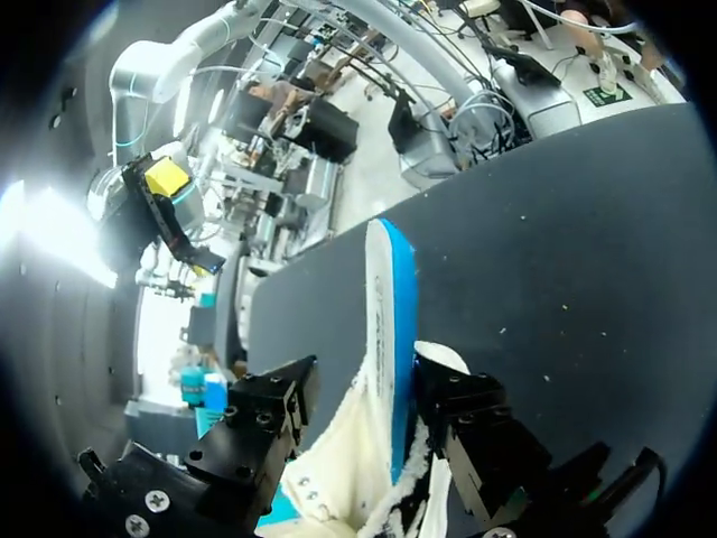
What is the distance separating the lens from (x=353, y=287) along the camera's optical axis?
26.7 centimetres

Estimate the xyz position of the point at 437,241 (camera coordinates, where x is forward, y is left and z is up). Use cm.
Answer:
(19.0, -5.7, 3.0)

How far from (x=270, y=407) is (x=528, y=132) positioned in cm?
105.4

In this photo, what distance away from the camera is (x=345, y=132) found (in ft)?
6.16

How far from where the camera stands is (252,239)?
3.06m

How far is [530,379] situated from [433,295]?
0.10 meters

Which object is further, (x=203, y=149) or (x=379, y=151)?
(x=203, y=149)

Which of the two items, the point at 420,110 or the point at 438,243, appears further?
the point at 420,110

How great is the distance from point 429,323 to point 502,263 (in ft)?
0.24

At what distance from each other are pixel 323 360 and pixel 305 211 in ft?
7.03

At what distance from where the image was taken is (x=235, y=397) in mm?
72

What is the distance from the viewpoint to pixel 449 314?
0.17m

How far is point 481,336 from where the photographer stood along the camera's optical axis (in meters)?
0.14

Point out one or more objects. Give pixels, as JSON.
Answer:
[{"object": "shoe", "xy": [389, 303]}]

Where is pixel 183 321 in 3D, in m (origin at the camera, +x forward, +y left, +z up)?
(4.284, 4.415, -1.021)

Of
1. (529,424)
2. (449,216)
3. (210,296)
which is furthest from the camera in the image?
(210,296)

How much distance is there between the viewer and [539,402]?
0.10 metres

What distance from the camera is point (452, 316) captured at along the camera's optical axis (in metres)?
0.17
